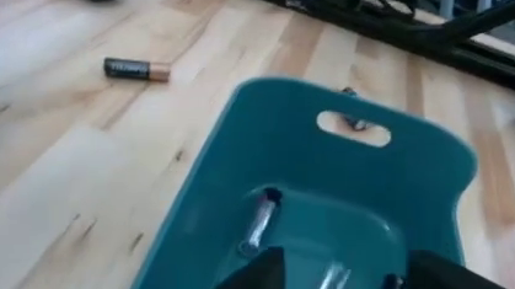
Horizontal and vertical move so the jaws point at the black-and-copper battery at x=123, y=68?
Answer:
Move the gripper 0.162 meters left and 0.046 meters up.
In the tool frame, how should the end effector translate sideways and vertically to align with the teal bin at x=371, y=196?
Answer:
The sideways and vertical offset from the gripper's axis to the teal bin at x=371, y=196 is 0.031 meters right and 0.037 meters down.
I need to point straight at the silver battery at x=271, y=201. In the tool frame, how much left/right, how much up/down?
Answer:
The sideways and vertical offset from the gripper's axis to the silver battery at x=271, y=201 is 0.036 meters left and 0.033 meters down.
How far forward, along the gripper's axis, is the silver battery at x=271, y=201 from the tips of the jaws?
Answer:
That'd be 0.144 meters.
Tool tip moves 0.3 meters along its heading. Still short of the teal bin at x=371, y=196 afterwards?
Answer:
no
